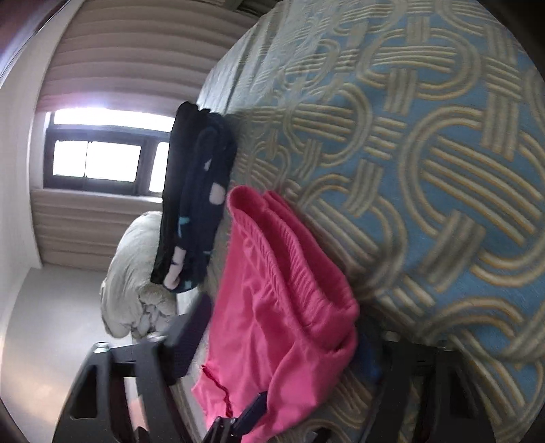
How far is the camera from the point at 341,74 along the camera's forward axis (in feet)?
0.402

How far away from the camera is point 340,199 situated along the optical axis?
0.127 meters

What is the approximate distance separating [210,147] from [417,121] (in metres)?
0.260

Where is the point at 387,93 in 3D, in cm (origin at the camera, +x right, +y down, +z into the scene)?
(6.9, -8.9, 9.2)

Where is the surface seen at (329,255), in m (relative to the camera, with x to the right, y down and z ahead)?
(0.035, 0.011, 0.131)

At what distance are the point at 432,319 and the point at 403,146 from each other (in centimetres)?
8.7

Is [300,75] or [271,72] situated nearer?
[300,75]

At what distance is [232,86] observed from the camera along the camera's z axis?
38.3 centimetres

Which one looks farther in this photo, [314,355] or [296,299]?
[296,299]

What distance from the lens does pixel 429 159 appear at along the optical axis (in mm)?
76

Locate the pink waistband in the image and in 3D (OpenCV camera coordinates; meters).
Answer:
(292,245), at (0.012, 0.004, 0.133)

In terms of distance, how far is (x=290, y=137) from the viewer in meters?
0.177

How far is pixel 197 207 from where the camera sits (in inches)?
11.72

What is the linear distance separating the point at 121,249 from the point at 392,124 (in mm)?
1158

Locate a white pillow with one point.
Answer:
(133, 283)

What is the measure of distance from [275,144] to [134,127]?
7.304ft

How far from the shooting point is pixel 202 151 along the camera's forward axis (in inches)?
10.53

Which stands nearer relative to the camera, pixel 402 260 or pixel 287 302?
pixel 402 260

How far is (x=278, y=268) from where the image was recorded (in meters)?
0.135
